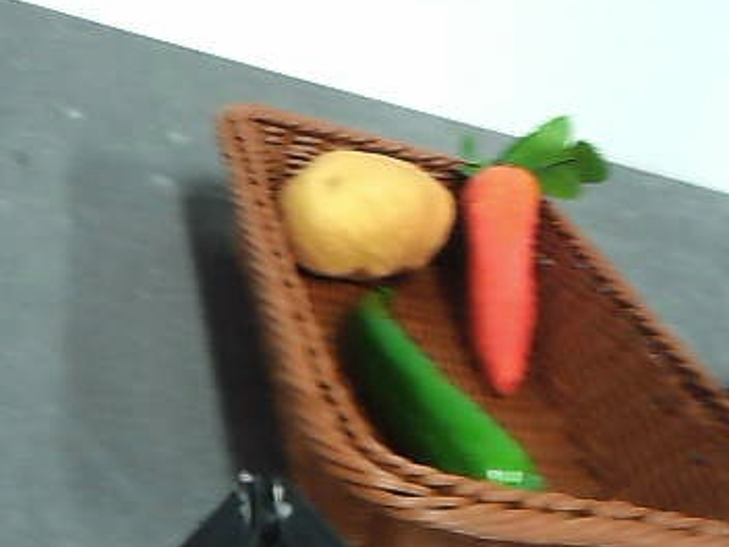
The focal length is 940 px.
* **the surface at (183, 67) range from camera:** 28.5 inches
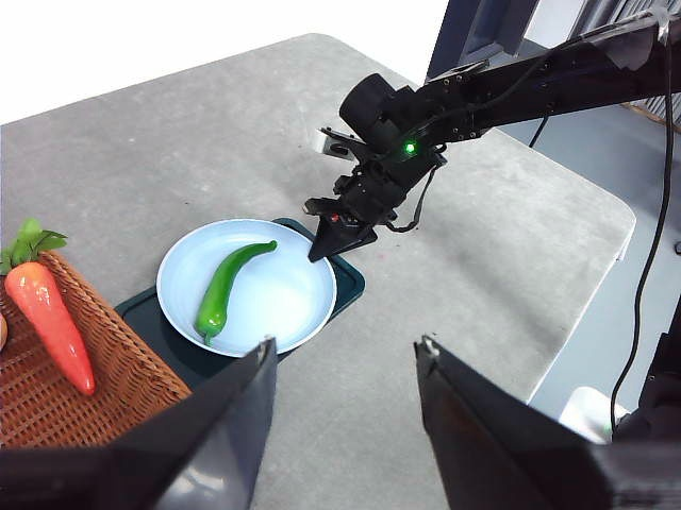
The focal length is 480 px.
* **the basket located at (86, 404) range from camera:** 17.9 inches
